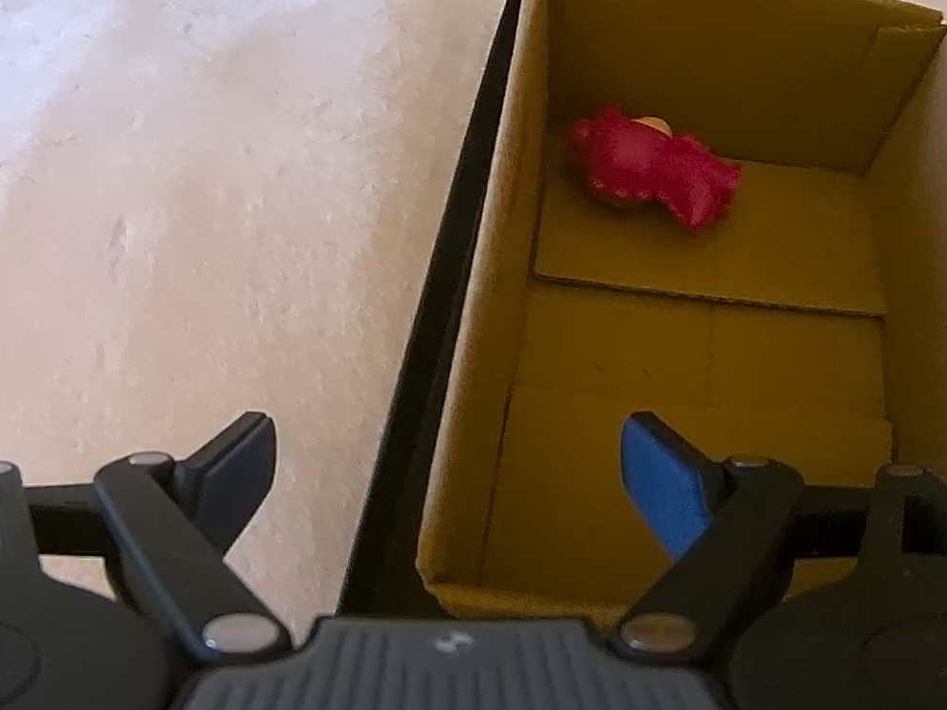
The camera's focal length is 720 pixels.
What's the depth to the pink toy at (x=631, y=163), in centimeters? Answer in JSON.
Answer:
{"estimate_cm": 25.3}
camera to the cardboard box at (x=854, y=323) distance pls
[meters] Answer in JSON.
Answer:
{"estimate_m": 0.245}
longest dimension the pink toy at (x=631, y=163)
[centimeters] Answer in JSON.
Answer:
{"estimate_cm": 6.6}
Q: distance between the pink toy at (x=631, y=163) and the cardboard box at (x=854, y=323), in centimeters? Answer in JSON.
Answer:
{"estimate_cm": 11.0}
